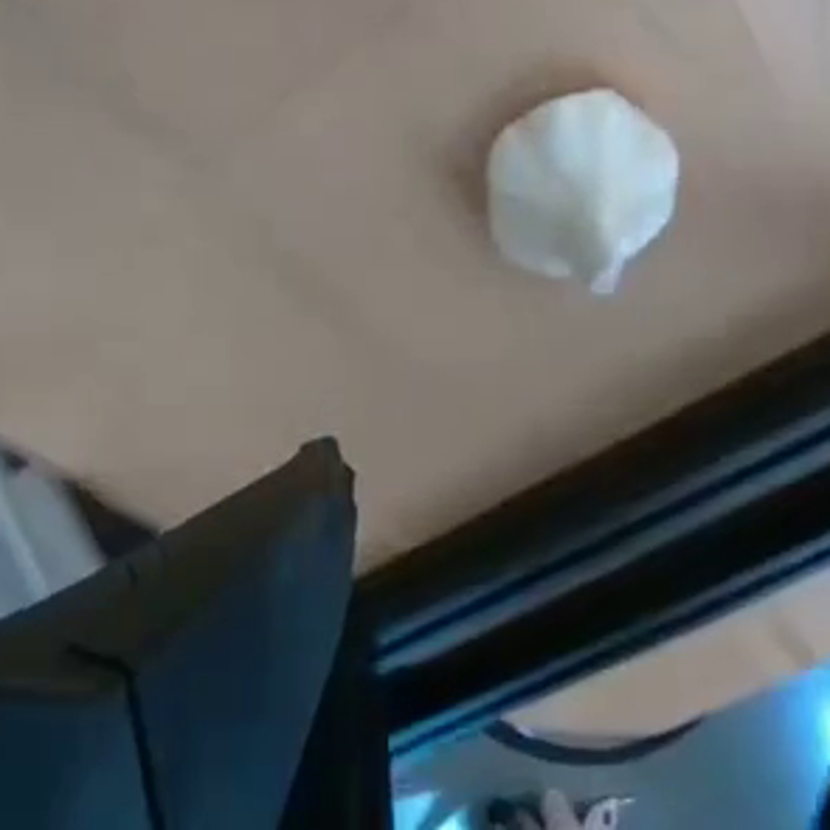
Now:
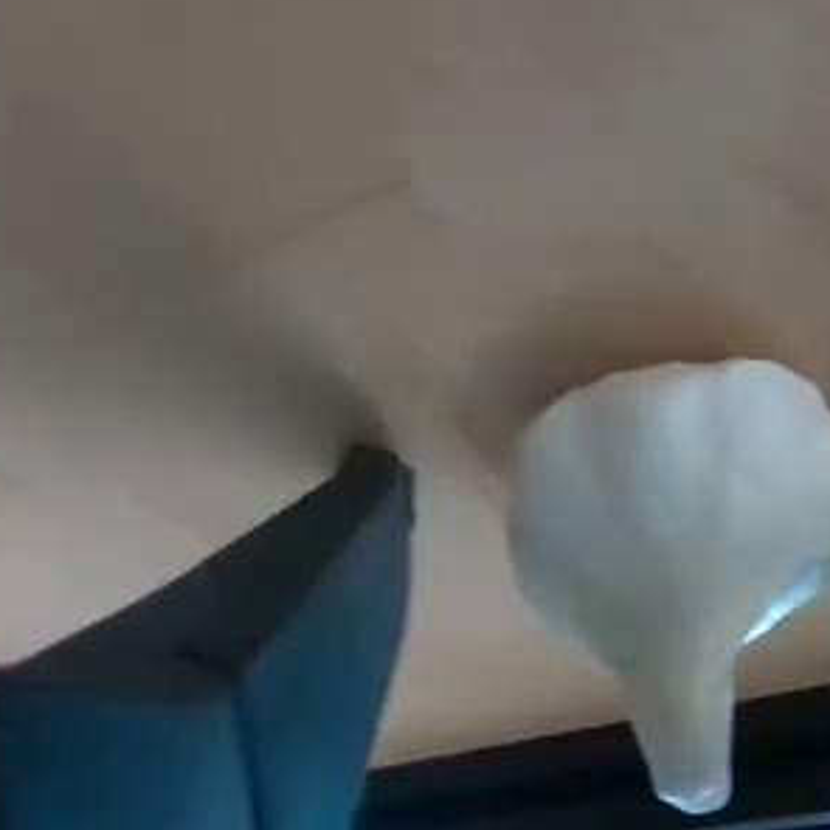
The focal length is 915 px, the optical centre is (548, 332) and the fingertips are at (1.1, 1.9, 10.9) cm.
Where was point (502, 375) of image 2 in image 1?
[471, 133]
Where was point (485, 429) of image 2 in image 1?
[468, 171]
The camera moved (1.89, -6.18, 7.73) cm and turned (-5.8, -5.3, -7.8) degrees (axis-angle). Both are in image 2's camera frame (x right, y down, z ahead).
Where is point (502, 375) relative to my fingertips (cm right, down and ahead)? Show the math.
Match in image 1: (471, 133)
Lens distortion: small
With the camera's turn undone = (471, 133) rotated by (5.8, 5.3, 7.8) degrees = (589, 31)
Parallax in y = 31 − 375 = -344 px
Pixels from centre = 31 − 332 = -301 px
Depth = (focal length × move down − pixels from centre × move ahead) ÷ parallax = (915 × (-6.18) − (-301) × 7.73) ÷ (-344) = (-5654.7 − (-2326.73)) ÷ (-344) = -3327.97 ÷ (-344) = 9.7 cm
Right of the camera = (x − centre x) × depth ÷ focal length = (502 − 548) × 9.7 ÷ 915 = -0.5 cm
Down from the camera = (y − centre y) × depth ÷ focal length = (375 − 332) × 9.7 ÷ 915 = 0.5 cm
From the fingertips = (right, down, depth) − fingertips = (-0.5, 0.5, 9.7) − (1.1, 1.9, 10.9) = (-1.6, -1.4, -1.2) cm
Is that point where the fingertips would close? maybe
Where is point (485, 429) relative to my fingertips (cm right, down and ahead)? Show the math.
Match in image 1: (468, 171)
Lens distortion: small
With the camera's turn undone = (468, 171) rotated by (5.8, 5.3, 7.8) degrees = (581, 70)
Parallax in y = 70 − 429 = -359 px
Pixels from centre = 70 − 332 = -262 px
Depth = (focal length × move down − pixels from centre × move ahead) ÷ parallax = (915 × (-6.18) − (-262) × 7.73) ÷ (-359) = (-5654.7 − (-2025.26)) ÷ (-359) = -3629.44 ÷ (-359) = 10.1 cm
Right of the camera = (x − centre x) × depth ÷ focal length = (485 − 548) × 10.1 ÷ 915 = -0.7 cm
Down from the camera = (y − centre y) × depth ÷ focal length = (429 − 332) × 10.1 ÷ 915 = 1.1 cm
From the fingertips = (right, down, depth) − fingertips = (-0.7, 1.1, 10.1) − (1.1, 1.9, 10.9) = (-1.8, -0.8, -0.8) cm
Is that point where the fingertips would close? maybe
